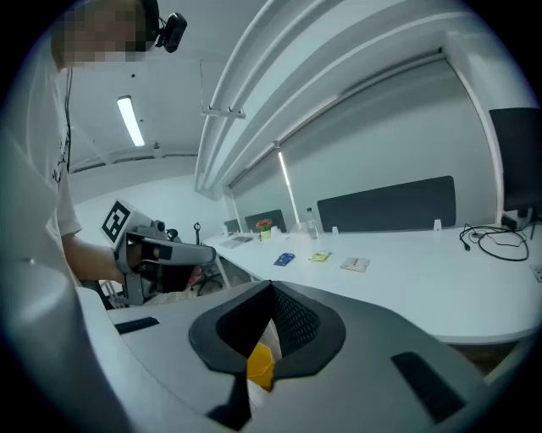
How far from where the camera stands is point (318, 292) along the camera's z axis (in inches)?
3.22

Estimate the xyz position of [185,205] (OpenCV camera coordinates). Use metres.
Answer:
(-2.197, -0.347, 2.924)

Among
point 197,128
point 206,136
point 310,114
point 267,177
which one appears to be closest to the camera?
point 310,114

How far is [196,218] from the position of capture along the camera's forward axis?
10.000 feet

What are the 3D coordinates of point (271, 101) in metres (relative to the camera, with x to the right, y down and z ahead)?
(0.006, -1.084, 0.936)

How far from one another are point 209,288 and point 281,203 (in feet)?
6.036

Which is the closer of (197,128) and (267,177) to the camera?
(267,177)

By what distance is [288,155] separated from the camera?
52.61 inches

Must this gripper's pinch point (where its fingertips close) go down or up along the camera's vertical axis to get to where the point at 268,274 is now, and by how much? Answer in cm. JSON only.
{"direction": "down", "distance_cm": 20.5}

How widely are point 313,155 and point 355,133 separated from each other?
1.364 feet

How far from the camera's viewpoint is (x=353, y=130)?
0.761 meters

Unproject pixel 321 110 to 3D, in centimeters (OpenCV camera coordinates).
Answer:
(43.6, -93.7, 87.0)

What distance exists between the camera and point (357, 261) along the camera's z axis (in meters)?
0.438

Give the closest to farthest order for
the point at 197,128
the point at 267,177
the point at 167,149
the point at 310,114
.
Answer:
the point at 310,114 < the point at 267,177 < the point at 197,128 < the point at 167,149

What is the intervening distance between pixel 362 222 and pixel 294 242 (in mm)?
476

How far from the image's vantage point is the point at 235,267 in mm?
2618

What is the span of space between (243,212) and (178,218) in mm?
1753

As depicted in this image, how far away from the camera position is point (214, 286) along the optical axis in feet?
6.403

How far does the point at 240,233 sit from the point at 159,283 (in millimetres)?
1957

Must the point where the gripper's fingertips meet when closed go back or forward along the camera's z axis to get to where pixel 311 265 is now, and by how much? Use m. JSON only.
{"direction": "forward", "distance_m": 0.428}

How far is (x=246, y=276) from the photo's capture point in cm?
212.2

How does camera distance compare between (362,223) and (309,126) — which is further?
(309,126)

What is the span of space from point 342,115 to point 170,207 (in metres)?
3.651

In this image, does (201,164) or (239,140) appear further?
(201,164)

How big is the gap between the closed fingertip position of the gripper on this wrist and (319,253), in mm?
580

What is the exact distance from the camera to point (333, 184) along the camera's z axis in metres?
1.036

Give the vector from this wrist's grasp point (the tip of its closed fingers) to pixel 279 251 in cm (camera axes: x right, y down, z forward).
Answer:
(6.1, 16.5, 71.9)
